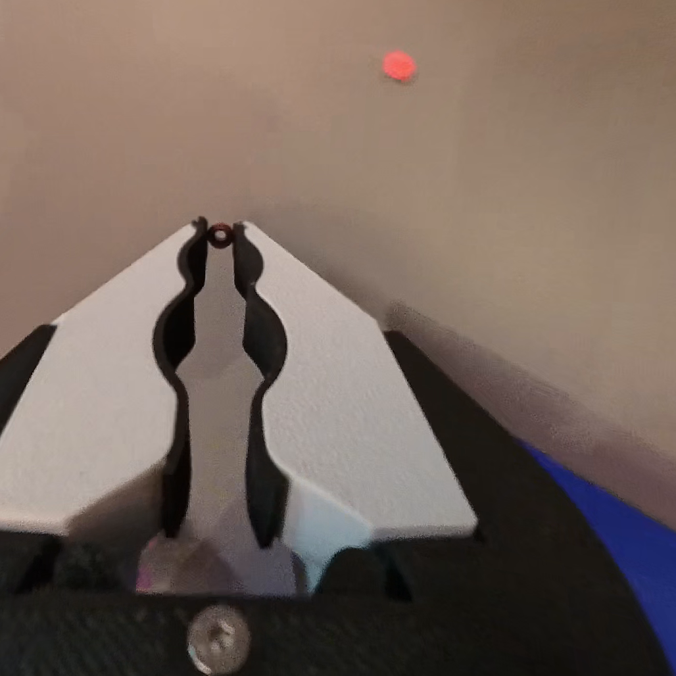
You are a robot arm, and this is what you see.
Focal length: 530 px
Prompt: Depth comparison between point (43, 537) and point (572, 316): which is farther?
Response: point (572, 316)

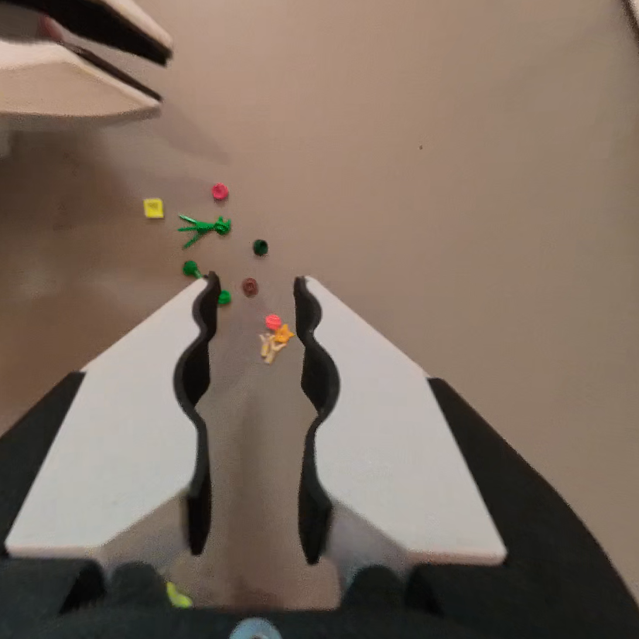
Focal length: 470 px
Prompt: Depth comparison between point (437, 99) and point (568, 409): which is farther?
Response: point (568, 409)

